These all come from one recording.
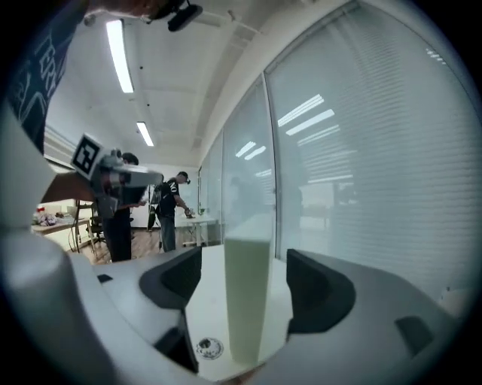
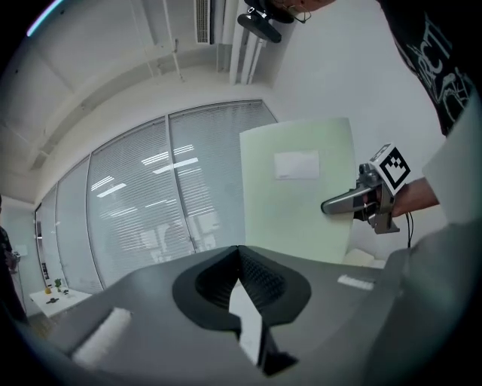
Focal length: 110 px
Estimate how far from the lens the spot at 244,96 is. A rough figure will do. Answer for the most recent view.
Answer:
1.1 meters
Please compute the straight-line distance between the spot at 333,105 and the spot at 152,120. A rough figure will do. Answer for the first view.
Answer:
4.0 meters
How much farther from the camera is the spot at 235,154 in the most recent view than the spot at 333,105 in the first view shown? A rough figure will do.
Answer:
0.5 meters
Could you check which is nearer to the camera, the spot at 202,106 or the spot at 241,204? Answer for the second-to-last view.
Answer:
The spot at 241,204
